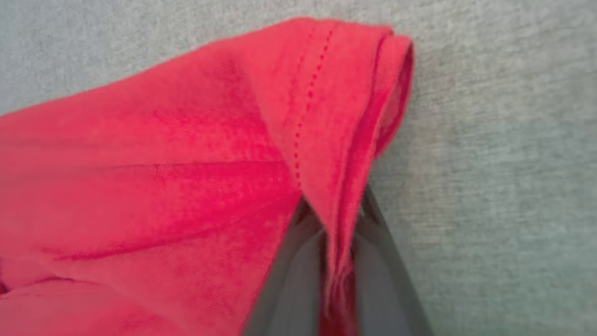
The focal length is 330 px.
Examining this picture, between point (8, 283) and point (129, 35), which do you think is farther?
point (8, 283)

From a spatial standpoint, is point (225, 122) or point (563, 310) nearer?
point (563, 310)

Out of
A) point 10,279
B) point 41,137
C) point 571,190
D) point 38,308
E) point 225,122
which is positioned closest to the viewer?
point 571,190

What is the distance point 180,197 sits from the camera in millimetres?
132

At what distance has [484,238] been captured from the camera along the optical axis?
85 millimetres

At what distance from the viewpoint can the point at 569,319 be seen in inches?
3.11

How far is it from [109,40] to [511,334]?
18.1 centimetres

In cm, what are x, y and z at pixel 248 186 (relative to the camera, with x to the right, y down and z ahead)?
(-1.7, 0.6, 11.3)

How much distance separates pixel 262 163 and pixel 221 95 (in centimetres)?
2.6

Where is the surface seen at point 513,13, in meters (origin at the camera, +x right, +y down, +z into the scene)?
(0.052, -0.037, 0.073)

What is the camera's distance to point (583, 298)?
0.077m

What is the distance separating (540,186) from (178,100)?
116 mm

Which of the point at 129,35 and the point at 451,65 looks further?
the point at 129,35

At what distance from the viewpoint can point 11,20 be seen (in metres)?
0.183

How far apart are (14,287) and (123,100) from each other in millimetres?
177

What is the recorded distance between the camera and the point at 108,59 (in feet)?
0.474

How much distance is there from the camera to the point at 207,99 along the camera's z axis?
11.5 centimetres

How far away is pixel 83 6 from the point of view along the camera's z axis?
15.0 centimetres

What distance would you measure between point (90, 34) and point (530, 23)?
170mm

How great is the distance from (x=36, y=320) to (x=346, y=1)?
244 mm

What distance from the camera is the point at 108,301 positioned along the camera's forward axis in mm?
172

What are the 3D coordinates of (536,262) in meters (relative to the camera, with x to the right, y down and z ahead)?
(0.060, 0.024, 0.080)

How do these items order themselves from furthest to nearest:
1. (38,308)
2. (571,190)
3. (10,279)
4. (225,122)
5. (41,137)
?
(10,279) → (38,308) → (41,137) → (225,122) → (571,190)
